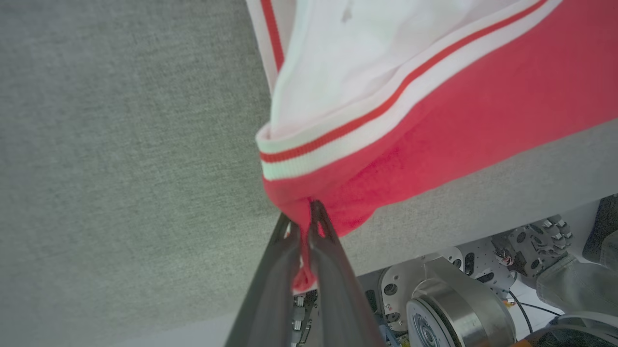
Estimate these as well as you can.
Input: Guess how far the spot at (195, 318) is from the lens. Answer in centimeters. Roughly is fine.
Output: Roughly 17 cm from the viewpoint.
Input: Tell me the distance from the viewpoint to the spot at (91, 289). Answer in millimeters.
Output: 144 mm, roughly.
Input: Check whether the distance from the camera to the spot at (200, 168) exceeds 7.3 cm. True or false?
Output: True
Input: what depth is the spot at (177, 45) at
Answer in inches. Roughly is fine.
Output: About 4 in.
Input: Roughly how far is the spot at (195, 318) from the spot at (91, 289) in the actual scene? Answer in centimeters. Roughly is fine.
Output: That's roughly 7 cm.
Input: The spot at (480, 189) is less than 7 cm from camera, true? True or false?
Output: False
